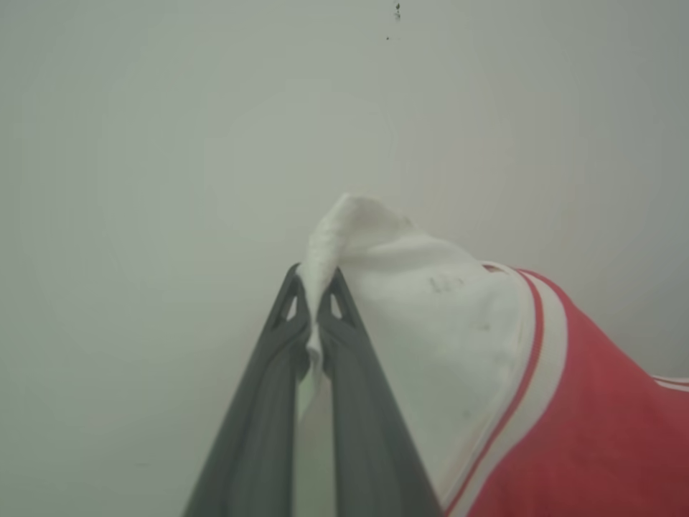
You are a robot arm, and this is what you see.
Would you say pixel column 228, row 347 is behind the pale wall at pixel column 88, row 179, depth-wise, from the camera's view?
yep

